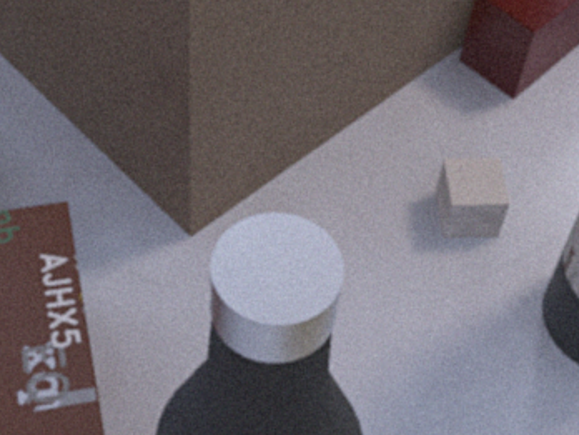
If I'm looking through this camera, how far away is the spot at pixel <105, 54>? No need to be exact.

0.52 meters

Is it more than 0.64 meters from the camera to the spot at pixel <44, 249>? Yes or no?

no

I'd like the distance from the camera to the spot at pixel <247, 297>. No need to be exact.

0.28 meters

